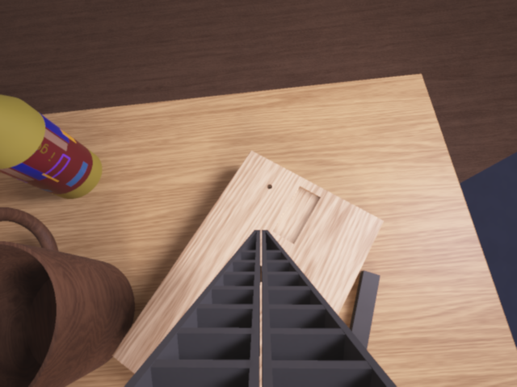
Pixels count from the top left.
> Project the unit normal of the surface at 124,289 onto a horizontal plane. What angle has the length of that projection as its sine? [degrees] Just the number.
87
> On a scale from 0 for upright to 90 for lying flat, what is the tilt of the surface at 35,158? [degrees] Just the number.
0
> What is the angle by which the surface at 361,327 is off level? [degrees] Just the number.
0
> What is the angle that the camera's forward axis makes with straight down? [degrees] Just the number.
19
